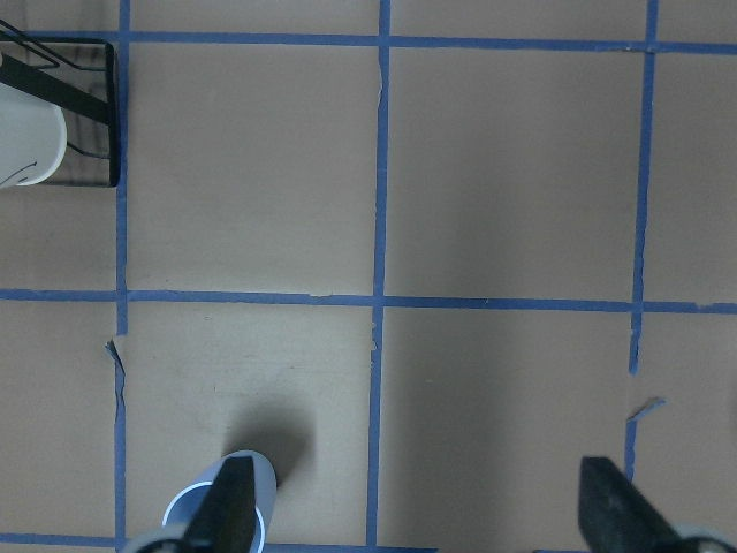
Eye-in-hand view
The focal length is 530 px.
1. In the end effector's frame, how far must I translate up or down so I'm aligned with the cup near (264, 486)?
down 15.1 centimetres
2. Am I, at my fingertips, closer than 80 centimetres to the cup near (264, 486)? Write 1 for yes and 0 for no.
1
